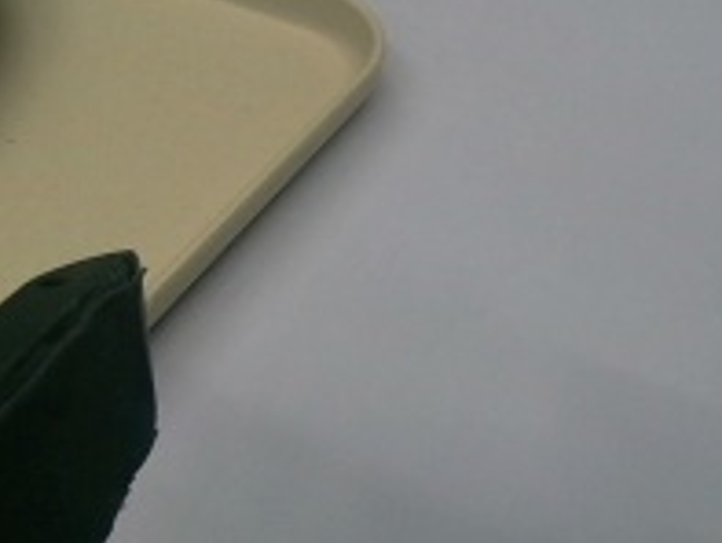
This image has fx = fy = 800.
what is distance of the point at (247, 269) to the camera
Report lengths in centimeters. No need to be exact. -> 19 cm
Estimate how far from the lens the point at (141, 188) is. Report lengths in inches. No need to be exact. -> 8 in
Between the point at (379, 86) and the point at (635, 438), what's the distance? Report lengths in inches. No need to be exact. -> 5 in
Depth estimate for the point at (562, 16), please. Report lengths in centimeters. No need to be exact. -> 27 cm
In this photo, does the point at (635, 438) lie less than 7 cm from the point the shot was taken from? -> No
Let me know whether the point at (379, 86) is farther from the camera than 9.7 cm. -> Yes
